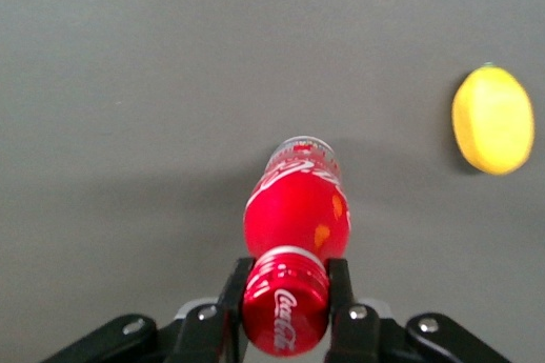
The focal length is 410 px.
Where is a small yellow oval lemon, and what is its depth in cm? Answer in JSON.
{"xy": [492, 120], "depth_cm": 30.6}
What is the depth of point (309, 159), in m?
0.21
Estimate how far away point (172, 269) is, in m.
0.37
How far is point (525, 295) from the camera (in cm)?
38.3
